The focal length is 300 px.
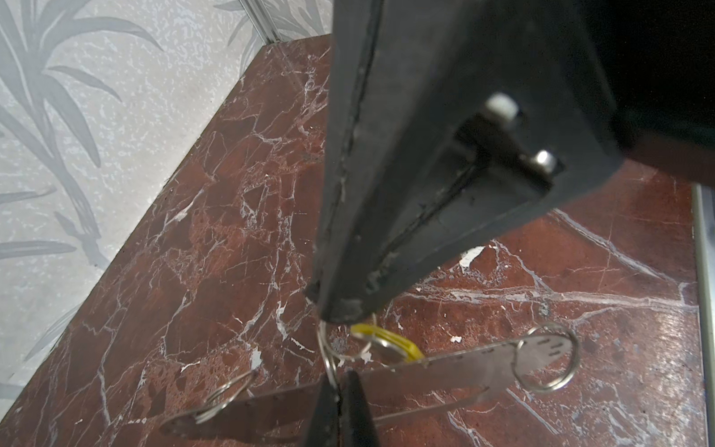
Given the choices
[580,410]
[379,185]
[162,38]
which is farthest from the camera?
[162,38]

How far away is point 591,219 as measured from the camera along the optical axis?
27.4cm

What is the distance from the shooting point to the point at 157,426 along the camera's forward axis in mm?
321

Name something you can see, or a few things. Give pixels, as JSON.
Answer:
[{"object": "yellow key", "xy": [403, 347]}]

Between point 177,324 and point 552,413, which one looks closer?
point 552,413

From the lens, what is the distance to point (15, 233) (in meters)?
0.42

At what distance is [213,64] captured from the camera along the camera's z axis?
25.36 inches

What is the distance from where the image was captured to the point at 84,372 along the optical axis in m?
0.40

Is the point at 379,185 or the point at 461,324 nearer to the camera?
the point at 379,185

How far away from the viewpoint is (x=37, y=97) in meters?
0.42

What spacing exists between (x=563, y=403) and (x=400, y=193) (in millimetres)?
245

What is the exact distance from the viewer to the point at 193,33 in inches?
23.54

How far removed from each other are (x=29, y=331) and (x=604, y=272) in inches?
29.47

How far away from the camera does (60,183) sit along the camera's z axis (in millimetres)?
457

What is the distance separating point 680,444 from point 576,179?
0.769 feet

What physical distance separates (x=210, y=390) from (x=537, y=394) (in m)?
0.31

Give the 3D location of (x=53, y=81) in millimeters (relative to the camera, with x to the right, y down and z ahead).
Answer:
(-465, -204, 432)

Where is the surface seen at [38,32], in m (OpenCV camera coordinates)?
(-0.468, -0.261, 0.411)
